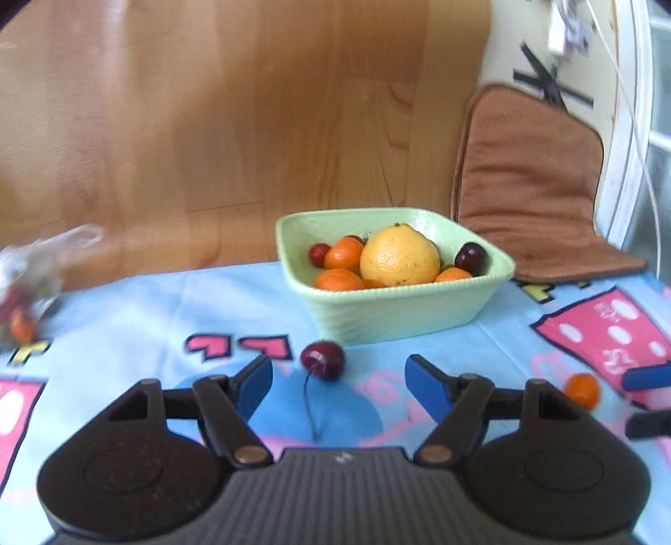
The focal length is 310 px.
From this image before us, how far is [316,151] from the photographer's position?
32.1 centimetres

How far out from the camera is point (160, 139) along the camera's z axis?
0.852 ft

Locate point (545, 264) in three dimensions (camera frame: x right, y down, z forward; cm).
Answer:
(23.6, -2.8, 30.9)

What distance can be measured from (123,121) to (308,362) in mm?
311

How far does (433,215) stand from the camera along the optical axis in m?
0.319

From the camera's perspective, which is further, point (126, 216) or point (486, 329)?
point (126, 216)

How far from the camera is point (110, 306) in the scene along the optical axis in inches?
9.21

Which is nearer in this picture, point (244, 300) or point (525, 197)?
point (244, 300)

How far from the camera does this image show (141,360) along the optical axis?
18.5cm

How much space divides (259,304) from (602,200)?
69.1cm

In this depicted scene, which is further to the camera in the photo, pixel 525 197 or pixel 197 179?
pixel 525 197

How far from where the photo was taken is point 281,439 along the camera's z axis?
147 millimetres

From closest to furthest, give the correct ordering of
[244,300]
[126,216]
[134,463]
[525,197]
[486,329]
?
1. [134,463]
2. [486,329]
3. [244,300]
4. [126,216]
5. [525,197]

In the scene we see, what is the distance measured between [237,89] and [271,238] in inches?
6.77

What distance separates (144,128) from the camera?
0.808 ft

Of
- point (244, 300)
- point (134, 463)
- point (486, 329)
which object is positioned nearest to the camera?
point (134, 463)

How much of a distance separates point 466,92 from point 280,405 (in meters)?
0.391

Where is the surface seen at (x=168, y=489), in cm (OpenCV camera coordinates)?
(-3.2, 3.7, 4.2)

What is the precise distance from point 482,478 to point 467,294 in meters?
0.164

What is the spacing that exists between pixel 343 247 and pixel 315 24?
230 millimetres

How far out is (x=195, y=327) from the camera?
22.0 cm

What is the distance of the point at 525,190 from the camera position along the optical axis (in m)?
0.396

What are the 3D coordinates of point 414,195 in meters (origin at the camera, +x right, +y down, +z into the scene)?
(0.091, -0.120, 0.385)
